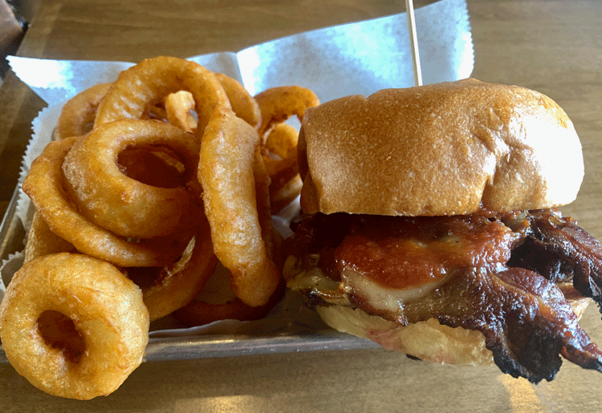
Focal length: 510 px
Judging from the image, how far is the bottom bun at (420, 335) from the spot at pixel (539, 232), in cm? 6.6
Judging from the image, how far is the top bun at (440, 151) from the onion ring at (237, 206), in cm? 7.8
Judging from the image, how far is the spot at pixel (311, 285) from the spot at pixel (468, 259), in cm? 6.3
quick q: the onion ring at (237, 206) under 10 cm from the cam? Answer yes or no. no
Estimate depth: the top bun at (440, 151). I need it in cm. 18.0
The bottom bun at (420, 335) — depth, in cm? 19.9
